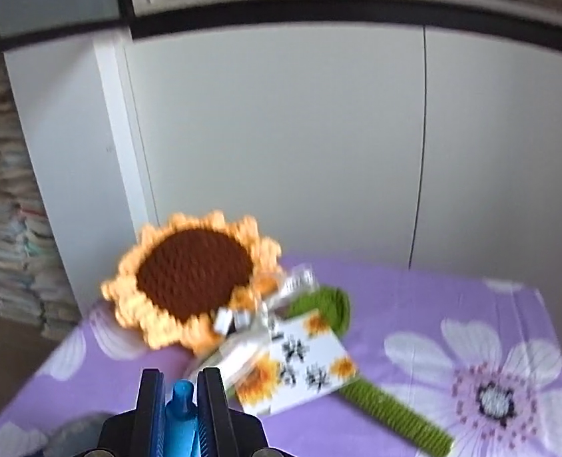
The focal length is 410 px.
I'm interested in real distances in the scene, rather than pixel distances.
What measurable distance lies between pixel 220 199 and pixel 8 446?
1.921 feet

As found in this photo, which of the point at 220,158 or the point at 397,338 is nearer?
the point at 397,338

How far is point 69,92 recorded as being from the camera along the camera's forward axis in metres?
0.659

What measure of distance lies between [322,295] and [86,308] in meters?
0.723

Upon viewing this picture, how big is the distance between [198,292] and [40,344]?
998 mm

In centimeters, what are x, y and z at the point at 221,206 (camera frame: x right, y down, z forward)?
(-11.5, -4.3, 79.3)

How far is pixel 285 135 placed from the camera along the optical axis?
27.58 inches

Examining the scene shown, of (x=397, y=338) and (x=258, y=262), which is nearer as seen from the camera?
(x=397, y=338)

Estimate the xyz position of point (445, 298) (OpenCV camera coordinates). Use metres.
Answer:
(0.213, 0.081, 0.488)

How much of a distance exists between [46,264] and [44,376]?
0.765 metres

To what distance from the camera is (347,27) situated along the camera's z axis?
23.36 inches

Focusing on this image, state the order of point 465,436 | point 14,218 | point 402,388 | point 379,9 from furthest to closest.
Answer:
1. point 14,218
2. point 379,9
3. point 402,388
4. point 465,436

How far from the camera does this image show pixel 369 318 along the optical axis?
1.505 feet

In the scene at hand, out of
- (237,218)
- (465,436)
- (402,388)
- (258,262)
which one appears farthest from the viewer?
(237,218)

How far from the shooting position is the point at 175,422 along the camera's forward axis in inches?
4.43

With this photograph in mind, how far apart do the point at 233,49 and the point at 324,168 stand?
25.3cm

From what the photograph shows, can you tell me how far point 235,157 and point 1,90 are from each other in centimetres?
58.6

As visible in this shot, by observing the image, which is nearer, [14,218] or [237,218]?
[237,218]

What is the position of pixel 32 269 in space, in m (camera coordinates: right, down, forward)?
(-0.718, 0.110, 1.034)

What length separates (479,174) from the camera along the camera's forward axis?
25.90 inches

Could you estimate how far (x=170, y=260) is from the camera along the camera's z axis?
0.428m

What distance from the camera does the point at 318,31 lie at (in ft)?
1.987

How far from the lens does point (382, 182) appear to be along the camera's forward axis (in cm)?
70.7
